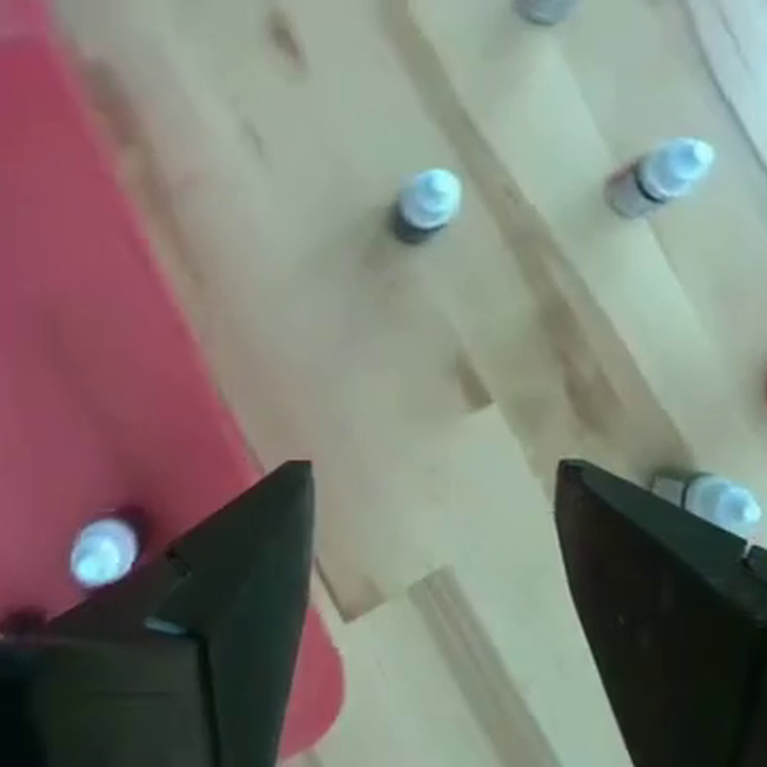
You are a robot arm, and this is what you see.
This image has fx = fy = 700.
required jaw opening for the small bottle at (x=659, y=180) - 1.8 cm
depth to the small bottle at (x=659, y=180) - 24.2 cm
